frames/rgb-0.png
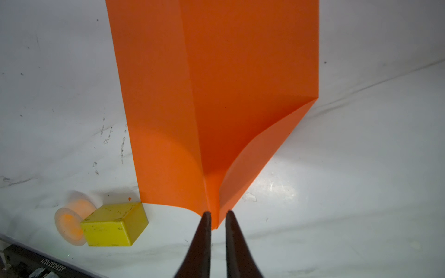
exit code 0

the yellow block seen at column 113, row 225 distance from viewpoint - 16 cm
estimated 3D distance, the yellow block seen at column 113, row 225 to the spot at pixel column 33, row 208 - 18 cm
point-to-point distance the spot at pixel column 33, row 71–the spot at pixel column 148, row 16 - 16 cm
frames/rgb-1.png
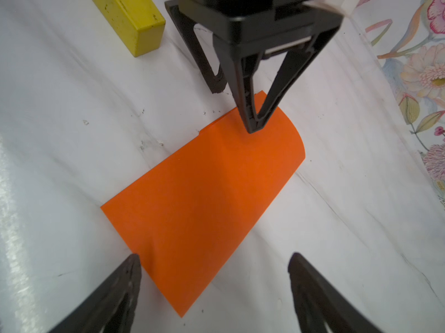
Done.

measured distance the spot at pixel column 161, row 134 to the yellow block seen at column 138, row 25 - 8 cm
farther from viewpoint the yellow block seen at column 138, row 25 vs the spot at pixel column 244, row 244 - the spot at pixel column 244, row 244
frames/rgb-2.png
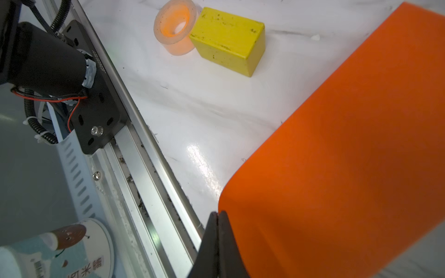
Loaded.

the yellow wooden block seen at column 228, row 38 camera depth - 12 cm
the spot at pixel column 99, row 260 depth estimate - 15 cm
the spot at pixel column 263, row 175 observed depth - 12 cm
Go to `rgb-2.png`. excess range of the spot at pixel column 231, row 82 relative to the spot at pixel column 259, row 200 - 3 cm
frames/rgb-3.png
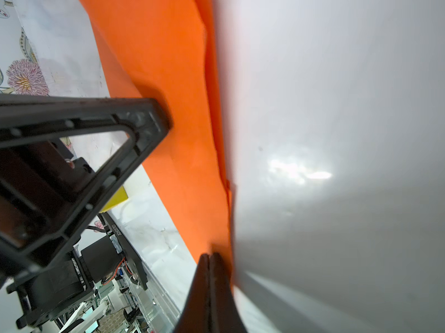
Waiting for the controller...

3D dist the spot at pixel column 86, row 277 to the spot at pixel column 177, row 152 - 36 cm
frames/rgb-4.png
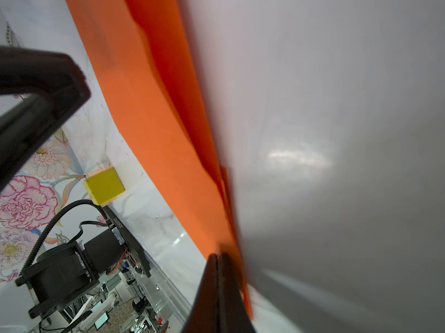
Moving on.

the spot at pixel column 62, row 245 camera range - 33 cm
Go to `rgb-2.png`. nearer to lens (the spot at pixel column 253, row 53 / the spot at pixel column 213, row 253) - the spot at pixel column 213, row 253
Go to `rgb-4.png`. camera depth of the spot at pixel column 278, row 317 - 9 cm
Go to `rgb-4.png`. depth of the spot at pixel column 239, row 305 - 6 cm
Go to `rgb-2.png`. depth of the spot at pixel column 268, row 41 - 14 cm
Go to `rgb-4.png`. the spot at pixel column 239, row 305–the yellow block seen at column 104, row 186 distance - 19 cm
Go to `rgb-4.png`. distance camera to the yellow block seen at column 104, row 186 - 20 cm
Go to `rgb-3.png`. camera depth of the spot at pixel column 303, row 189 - 5 cm
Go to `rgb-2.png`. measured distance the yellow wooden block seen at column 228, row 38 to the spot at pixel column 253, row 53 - 2 cm
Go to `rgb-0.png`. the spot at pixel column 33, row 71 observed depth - 17 cm
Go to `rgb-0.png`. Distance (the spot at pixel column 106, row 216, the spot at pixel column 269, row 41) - 22 cm
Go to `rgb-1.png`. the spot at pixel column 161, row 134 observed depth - 16 cm
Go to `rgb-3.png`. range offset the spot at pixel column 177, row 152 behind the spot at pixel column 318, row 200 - 3 cm
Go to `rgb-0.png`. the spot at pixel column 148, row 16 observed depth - 13 cm
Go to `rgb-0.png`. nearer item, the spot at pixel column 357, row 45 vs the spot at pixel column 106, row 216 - the spot at pixel column 357, row 45
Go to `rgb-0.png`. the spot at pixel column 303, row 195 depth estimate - 14 cm
